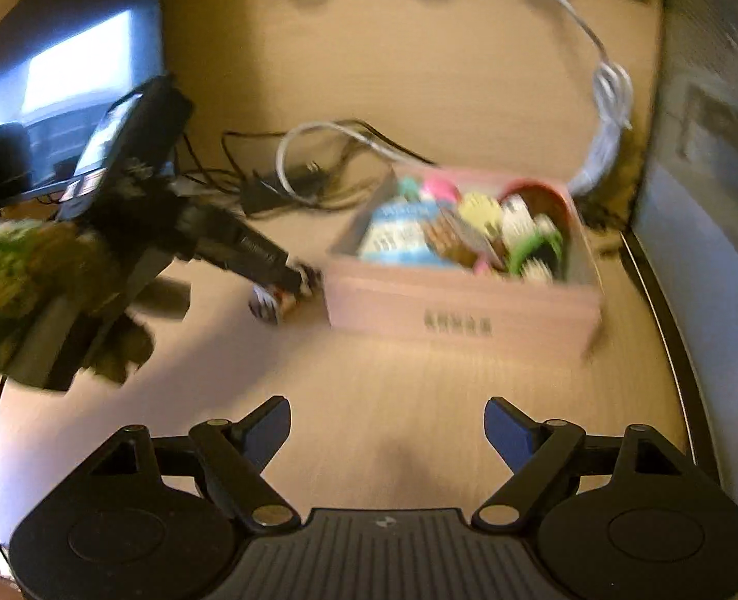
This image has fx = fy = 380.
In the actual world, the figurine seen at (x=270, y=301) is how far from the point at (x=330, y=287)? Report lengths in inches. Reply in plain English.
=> They're about 2.3 inches apart.
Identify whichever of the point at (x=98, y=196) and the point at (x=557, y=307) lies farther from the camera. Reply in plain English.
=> The point at (x=557, y=307) is further.
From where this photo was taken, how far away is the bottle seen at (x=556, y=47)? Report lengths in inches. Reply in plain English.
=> The camera can't see the bottle from here.
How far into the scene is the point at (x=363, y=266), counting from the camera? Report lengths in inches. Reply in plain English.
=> The depth is 10.6 inches.
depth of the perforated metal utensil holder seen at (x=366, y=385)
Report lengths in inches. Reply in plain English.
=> I can't spot any perforated metal utensil holder.
